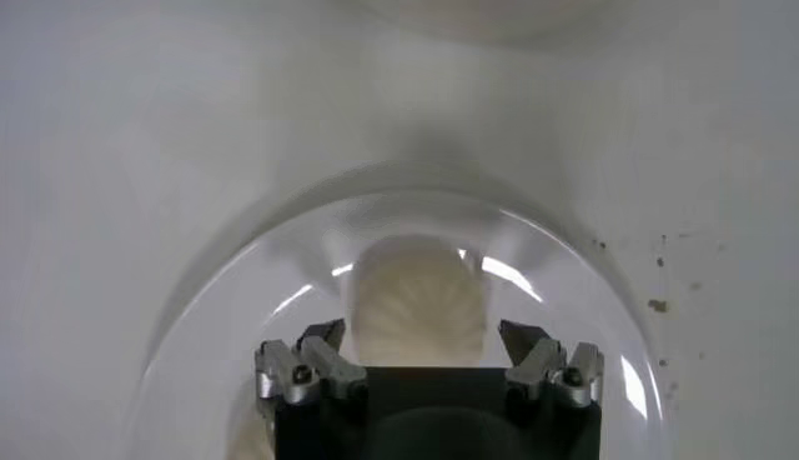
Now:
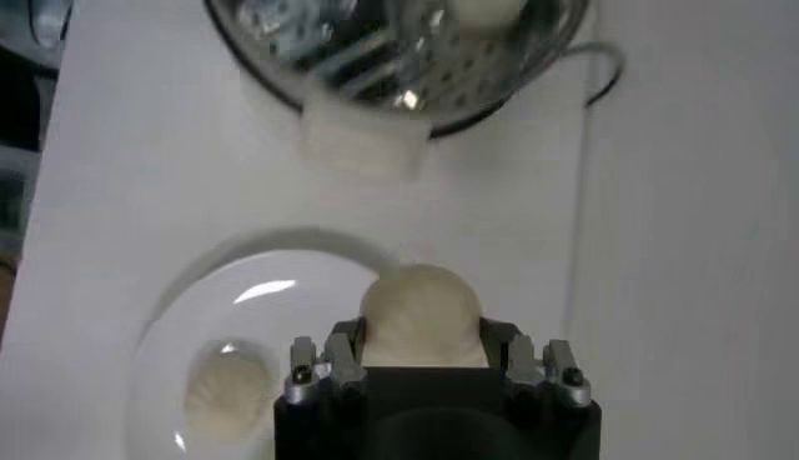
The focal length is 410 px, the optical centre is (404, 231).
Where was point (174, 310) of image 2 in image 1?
[192, 321]
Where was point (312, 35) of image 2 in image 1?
out of view
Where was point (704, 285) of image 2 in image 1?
out of view
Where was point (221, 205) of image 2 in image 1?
[254, 134]
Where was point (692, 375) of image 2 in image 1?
out of view
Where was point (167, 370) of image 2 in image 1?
[196, 424]
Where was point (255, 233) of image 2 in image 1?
[315, 176]
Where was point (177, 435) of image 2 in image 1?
out of view
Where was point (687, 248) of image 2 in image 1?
out of view
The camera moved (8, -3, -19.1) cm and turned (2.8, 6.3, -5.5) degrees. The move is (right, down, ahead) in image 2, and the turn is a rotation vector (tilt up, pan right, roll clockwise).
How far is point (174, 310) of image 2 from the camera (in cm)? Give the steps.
In image 1: (192, 321)
Lens distortion: small
Without the rotation = (192, 321) rotated by (-2.8, -6.3, 5.5) degrees = (119, 324)
Parallax in x = 119 - 174 = -55 px
Pixels from centre = 119 - 404 = -285 px
Depth = (focal length · move right - pixels from centre · move ahead) / parallax = (410 · 8 - (-285) · (-19.1)) / (-55) = (3280 - 5443.5) / (-55) = -2163.5 / (-55) = 39.3 cm
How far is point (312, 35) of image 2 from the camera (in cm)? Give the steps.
In image 1: out of view, so can't triangulate
Estimated depth ≈ 31.6 cm
